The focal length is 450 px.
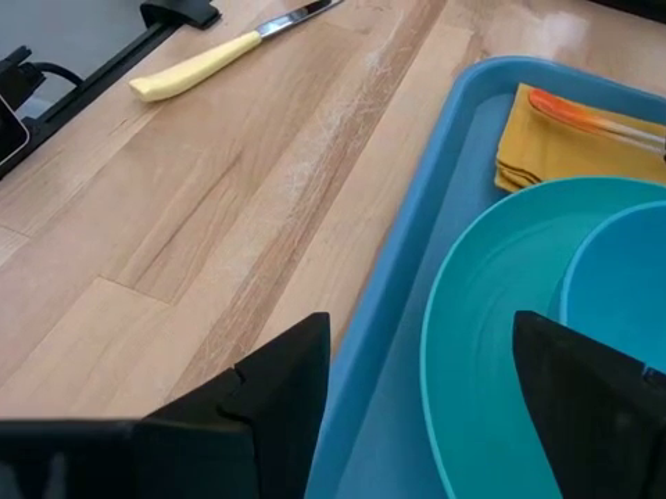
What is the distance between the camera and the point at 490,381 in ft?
0.694

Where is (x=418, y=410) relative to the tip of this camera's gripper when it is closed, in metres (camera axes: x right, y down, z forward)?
(0.020, 0.058, 0.106)

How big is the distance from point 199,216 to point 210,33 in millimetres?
184

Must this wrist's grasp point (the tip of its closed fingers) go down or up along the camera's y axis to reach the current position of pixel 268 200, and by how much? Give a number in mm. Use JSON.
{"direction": "up", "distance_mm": 49}

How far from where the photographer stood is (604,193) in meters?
0.248

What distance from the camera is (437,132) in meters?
0.288

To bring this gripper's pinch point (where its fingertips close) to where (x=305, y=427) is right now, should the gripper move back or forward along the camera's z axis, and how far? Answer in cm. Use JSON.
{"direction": "back", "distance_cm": 2.3}

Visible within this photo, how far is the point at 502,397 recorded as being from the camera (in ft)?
0.683

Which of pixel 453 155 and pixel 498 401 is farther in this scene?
pixel 453 155

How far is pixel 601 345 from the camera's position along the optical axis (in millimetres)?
80

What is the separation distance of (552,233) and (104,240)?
0.253 m

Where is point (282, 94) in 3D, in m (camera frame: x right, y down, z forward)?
(-0.036, -0.113, 0.335)

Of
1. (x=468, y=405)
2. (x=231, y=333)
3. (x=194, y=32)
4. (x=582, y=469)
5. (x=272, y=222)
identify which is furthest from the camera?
(x=194, y=32)

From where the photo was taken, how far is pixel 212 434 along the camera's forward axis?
50 millimetres

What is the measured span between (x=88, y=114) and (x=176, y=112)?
56 mm

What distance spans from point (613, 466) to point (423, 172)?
0.715 ft

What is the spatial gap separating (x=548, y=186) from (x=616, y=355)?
0.637 feet

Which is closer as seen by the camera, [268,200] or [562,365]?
[562,365]

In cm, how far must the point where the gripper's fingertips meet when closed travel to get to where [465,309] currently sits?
12.5

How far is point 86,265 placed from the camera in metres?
0.253

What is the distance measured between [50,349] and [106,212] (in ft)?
0.272

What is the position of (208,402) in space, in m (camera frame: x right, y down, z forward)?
(-0.017, 0.021, 0.065)

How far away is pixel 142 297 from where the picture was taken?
0.798 ft

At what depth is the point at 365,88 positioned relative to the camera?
345 millimetres

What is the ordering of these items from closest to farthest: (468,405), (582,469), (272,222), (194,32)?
1. (582,469)
2. (468,405)
3. (272,222)
4. (194,32)

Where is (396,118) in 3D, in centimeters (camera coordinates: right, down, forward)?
(4.7, -9.6, 32.6)
